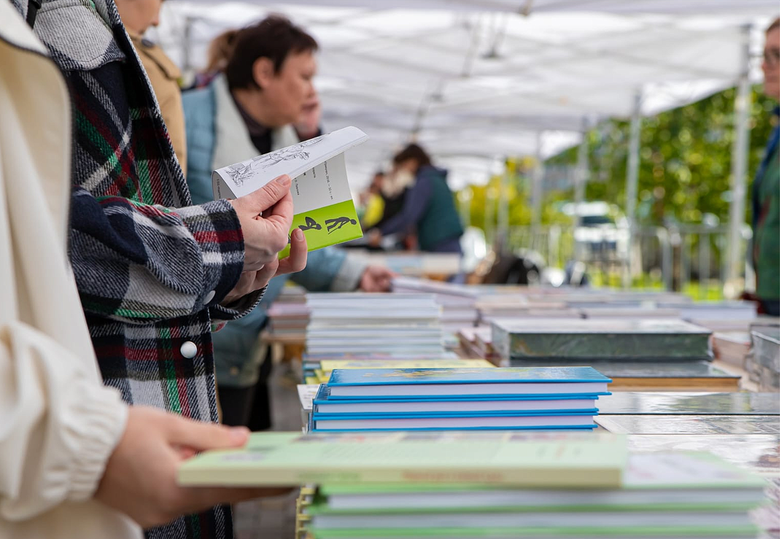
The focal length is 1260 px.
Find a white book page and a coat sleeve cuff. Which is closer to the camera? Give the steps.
White book page: at (286, 164), depth ~ 109.3 cm
Coat sleeve cuff: at (91, 436), depth ~ 79.0 cm
Comparison: 79.0 < 109.3
Answer: coat sleeve cuff
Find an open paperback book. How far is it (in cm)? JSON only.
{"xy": [306, 186], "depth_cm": 113.5}
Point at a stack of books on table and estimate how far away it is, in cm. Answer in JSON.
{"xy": [458, 399], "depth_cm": 99.5}
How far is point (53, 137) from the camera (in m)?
0.86
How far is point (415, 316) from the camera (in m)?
1.52
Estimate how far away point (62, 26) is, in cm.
100.1
